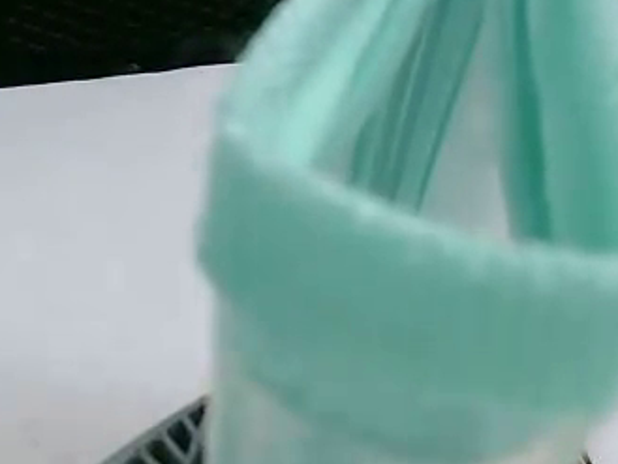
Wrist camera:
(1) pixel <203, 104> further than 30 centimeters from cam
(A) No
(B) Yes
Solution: (B)
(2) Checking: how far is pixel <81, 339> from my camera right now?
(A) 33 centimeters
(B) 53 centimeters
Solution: (A)
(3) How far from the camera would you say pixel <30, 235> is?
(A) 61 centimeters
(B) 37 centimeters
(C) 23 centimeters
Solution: (B)
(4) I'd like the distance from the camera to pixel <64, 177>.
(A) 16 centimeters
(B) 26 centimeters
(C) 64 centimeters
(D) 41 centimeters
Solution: (D)
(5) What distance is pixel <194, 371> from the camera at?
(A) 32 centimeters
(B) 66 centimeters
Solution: (A)
